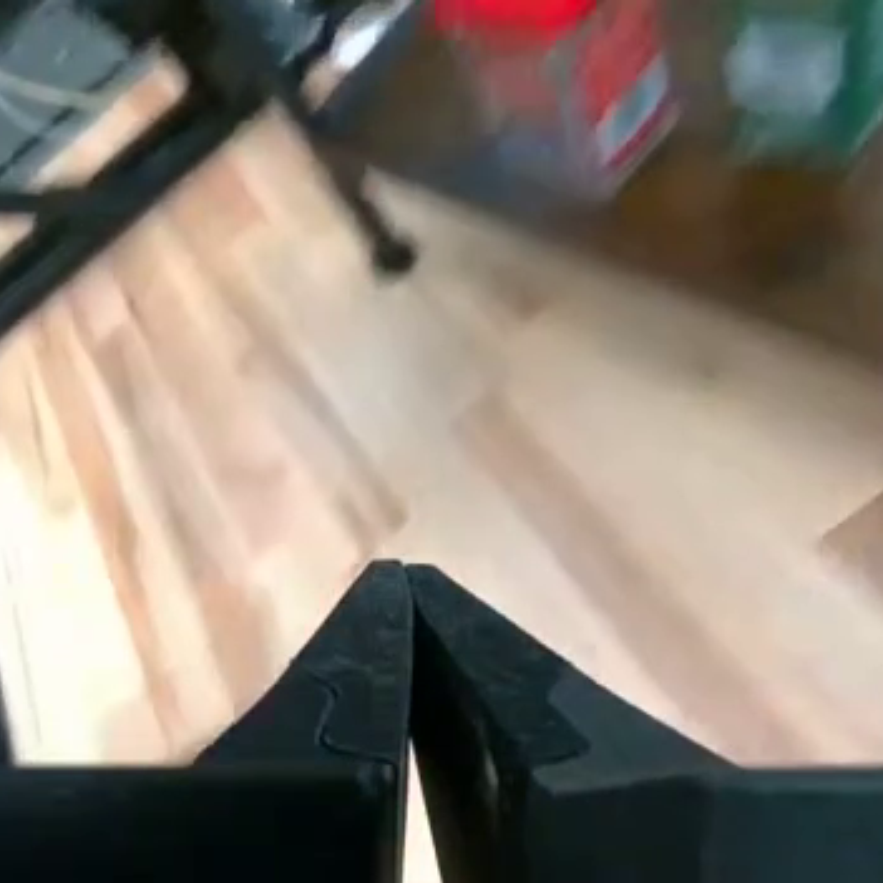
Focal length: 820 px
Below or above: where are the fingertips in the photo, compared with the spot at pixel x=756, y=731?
above

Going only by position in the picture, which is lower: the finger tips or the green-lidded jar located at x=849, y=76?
the finger tips

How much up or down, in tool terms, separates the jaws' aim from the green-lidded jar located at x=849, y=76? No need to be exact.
up: 3 in

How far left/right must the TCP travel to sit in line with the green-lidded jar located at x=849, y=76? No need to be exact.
right: 6 in

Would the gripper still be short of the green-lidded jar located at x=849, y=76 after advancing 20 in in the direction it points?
no

